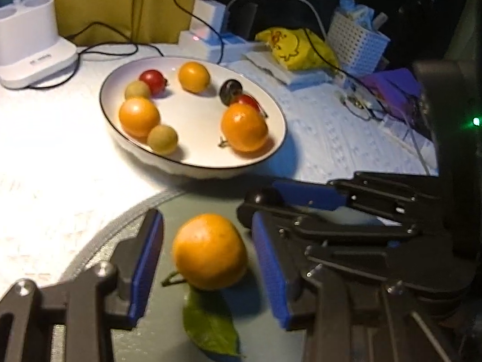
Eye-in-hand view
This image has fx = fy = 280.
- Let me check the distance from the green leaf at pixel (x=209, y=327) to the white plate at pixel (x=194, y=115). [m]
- Roughly 0.20 m.
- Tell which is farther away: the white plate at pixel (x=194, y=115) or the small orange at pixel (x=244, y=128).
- The white plate.
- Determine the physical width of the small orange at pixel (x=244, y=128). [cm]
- Roughly 4 cm.
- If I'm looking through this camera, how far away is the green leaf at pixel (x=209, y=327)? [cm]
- Roughly 13 cm.
